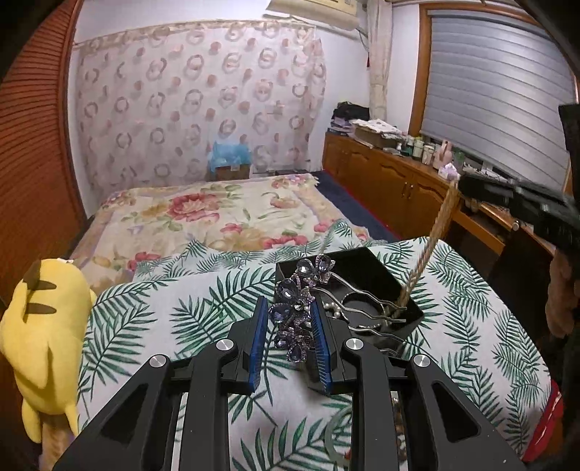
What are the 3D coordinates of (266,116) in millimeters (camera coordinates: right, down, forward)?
(-211, -1174, 1763)

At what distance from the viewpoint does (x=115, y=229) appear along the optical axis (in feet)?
2.467

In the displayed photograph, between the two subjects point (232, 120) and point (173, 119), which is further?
point (232, 120)

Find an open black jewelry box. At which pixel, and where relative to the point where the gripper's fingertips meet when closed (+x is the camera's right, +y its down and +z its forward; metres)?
[366, 268], offset (0.104, -0.005, 0.156)

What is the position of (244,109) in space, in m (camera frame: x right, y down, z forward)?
(-0.399, -1.202, 1.666)

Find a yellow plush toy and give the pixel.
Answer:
[42, 348]

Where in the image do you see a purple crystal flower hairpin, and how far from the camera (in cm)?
(295, 307), 11.6 cm

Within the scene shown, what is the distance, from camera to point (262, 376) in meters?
0.195

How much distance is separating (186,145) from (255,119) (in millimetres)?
658

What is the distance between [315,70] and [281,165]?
103.9cm

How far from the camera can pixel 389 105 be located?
1.684 metres

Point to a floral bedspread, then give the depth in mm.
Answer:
(202, 214), 972 mm

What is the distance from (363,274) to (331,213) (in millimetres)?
809

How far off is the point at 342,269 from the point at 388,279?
0.206 feet

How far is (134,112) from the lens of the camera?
4.091 ft

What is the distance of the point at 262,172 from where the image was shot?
2.039m

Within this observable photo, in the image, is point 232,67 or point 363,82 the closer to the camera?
point 232,67

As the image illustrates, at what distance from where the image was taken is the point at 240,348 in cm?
8.0

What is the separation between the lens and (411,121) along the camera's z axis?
60.39 inches

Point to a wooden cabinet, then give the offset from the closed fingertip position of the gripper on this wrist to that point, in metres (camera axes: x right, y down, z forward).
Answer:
[390, 181], offset (0.751, -0.518, 1.354)

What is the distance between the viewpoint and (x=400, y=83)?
1464 millimetres

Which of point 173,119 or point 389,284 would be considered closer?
point 389,284
